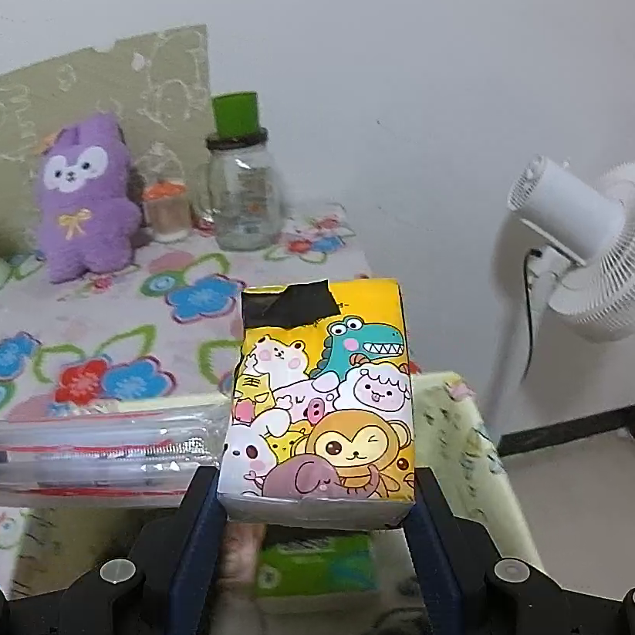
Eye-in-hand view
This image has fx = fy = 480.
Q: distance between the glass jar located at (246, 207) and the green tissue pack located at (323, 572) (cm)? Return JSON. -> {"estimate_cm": 43.3}
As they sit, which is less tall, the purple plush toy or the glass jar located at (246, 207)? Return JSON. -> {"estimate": "glass jar"}
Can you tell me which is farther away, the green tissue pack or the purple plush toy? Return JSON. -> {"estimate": "purple plush toy"}
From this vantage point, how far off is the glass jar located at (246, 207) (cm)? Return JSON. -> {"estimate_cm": 51.9}
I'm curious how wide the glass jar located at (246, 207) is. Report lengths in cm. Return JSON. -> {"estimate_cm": 7.8}
